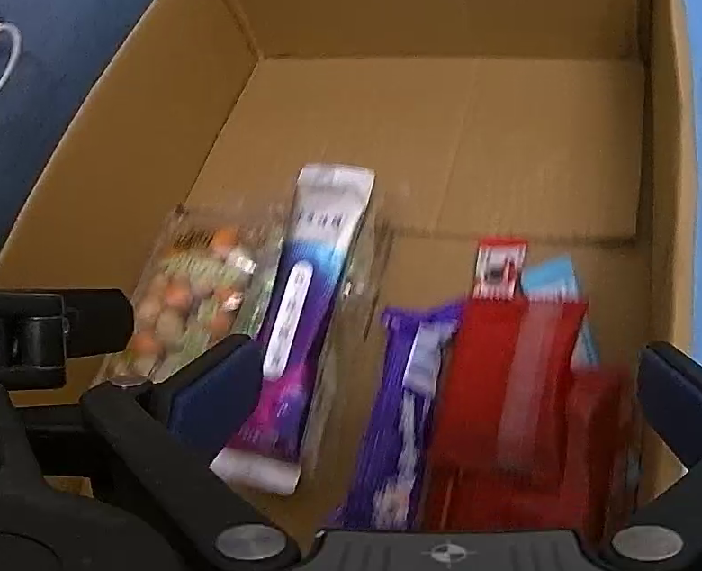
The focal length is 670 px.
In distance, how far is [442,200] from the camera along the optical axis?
0.353m

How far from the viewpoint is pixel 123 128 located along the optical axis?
350 millimetres

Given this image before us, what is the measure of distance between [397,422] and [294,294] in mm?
78

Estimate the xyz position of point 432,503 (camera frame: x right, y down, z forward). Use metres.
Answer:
(0.030, 0.088, 0.261)

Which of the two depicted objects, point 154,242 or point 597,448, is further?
point 154,242

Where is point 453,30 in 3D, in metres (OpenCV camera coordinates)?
(0.060, -0.154, 0.384)

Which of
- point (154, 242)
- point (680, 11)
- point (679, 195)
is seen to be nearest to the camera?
point (679, 195)

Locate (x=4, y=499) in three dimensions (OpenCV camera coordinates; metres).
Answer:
(-0.039, 0.025, 0.066)

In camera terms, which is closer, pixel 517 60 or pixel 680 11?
pixel 680 11

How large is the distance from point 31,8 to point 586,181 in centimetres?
37.5

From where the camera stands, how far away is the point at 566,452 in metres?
0.250

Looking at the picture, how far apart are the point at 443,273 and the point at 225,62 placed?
0.212 metres

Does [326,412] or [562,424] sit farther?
[326,412]

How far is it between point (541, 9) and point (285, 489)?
0.286m

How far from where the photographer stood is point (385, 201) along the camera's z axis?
1.191 ft

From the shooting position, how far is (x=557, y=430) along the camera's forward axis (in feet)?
0.812

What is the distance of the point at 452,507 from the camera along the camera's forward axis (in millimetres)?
258

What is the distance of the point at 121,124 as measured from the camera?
34.7 centimetres

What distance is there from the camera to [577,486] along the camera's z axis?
244mm

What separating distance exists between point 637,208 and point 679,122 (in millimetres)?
104

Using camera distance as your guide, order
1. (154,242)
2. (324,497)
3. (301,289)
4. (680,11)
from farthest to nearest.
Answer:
1. (154,242)
2. (301,289)
3. (324,497)
4. (680,11)

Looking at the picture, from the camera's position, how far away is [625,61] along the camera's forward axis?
35.6cm

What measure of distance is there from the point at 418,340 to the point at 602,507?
4.17 inches
